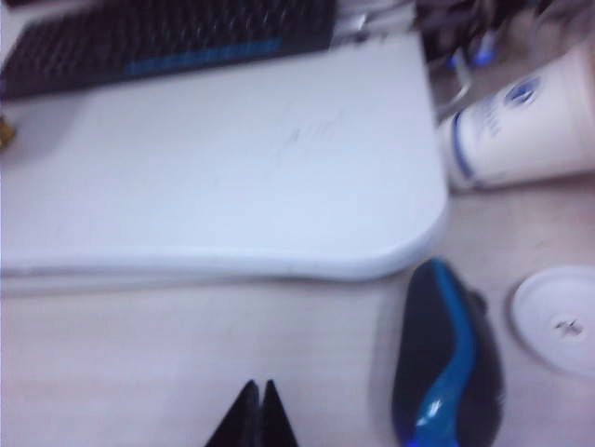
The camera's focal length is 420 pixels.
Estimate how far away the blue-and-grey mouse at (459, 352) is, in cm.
17.8
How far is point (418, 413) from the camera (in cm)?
16.2
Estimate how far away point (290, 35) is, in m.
0.422
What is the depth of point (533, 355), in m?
0.220
